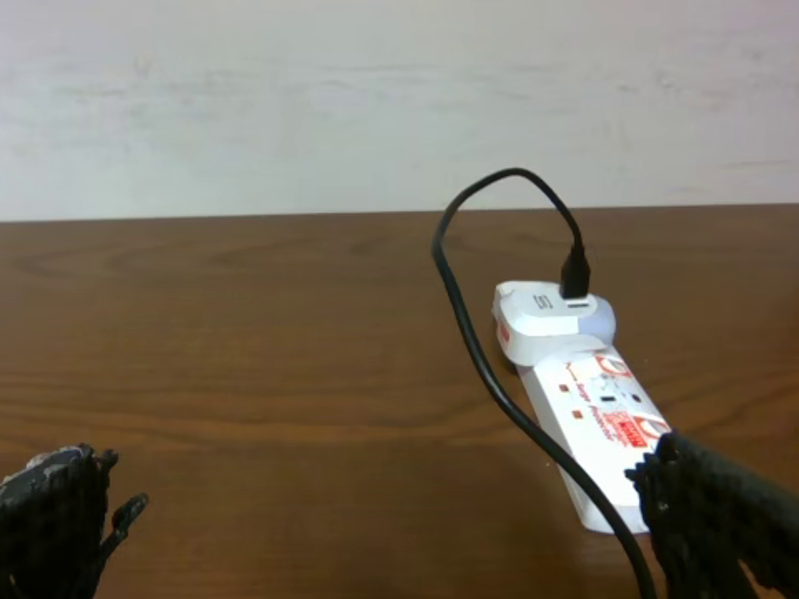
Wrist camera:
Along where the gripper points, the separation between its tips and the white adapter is 17.7 cm.
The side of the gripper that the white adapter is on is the right.
